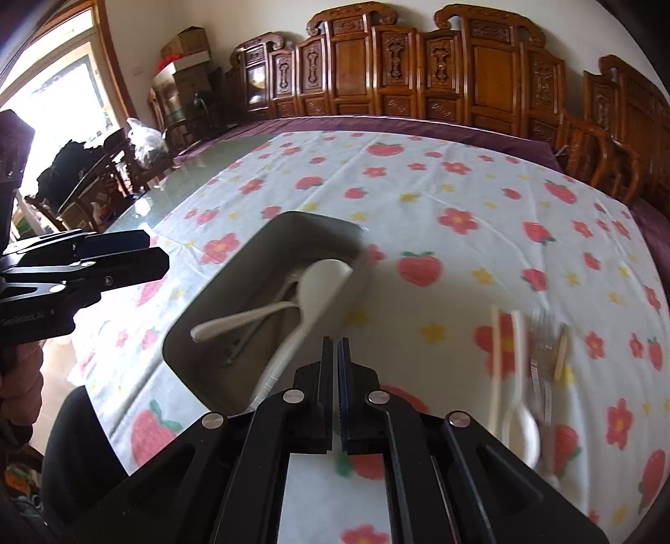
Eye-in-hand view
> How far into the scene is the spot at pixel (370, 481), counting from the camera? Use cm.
15 centimetres.
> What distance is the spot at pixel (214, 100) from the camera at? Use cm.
138 centimetres.
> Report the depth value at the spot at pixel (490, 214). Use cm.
31 centimetres.
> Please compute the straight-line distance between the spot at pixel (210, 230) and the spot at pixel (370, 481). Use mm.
414 millimetres.
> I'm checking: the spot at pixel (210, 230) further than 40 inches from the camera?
No.
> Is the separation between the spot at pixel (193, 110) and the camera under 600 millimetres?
No.
